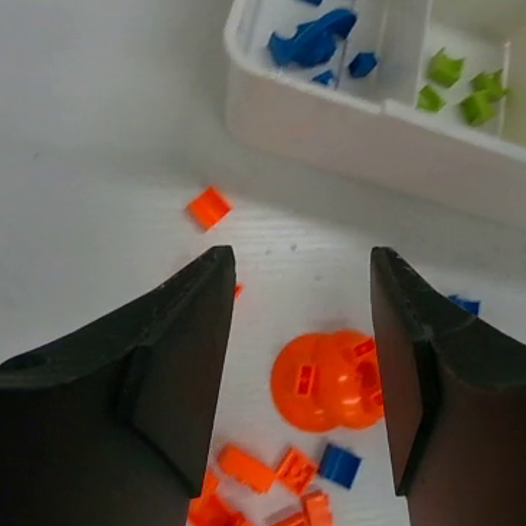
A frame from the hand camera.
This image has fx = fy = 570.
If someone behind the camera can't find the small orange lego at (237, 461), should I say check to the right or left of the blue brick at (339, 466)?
left

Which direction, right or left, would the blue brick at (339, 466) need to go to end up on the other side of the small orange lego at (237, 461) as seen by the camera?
left

